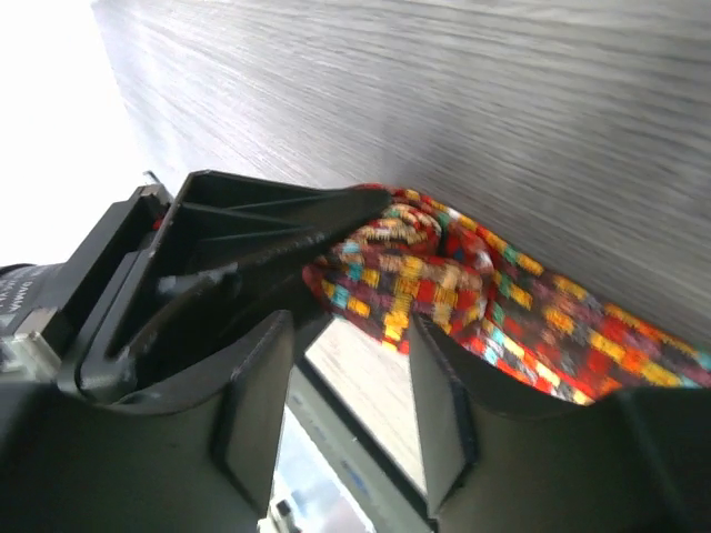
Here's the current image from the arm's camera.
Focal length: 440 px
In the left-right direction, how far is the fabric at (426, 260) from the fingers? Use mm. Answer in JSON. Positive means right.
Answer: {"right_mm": 26}
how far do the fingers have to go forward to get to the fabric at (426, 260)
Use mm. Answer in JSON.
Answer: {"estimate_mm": 15}
